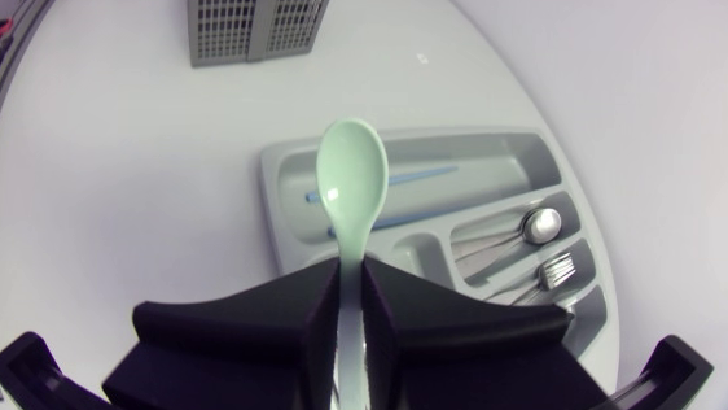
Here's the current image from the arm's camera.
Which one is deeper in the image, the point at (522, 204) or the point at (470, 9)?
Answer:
The point at (470, 9)
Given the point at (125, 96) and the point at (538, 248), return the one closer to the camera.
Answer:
The point at (125, 96)
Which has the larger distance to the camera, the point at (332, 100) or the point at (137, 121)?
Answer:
The point at (332, 100)
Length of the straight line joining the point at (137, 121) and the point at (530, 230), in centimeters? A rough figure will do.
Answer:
44 cm
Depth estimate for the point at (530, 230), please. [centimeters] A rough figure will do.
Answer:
32 cm
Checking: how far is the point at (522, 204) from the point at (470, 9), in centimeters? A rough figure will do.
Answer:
55 cm
